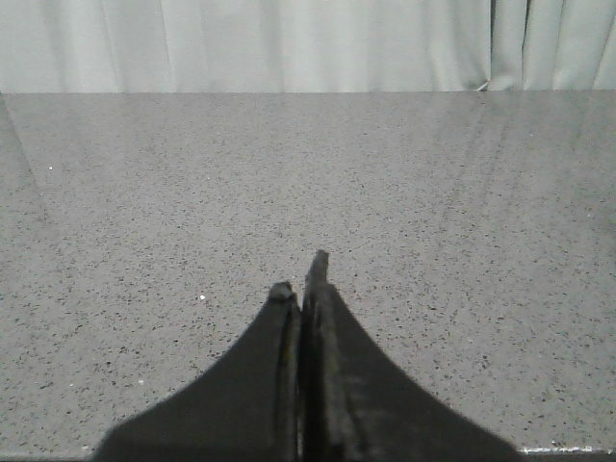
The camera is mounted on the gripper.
distance camera to the spot at pixel [465, 264] = 391 millimetres
the spot at pixel [205, 405]-the spot at pixel [307, 339] closer to camera = The spot at pixel [205, 405]
less depth (the spot at pixel [308, 430] vs the spot at pixel [81, 41]) = The spot at pixel [308, 430]
line length the spot at pixel [205, 405] to the spot at pixel [465, 264] = 357 millimetres
3D dist the spot at pixel [308, 430] to the spot at pixel [307, 339] = 24 millimetres
farther object (the spot at pixel [453, 144] | the spot at pixel [330, 382]) = The spot at pixel [453, 144]
the spot at pixel [81, 41] to the spot at pixel [330, 382] straight line = 834 millimetres
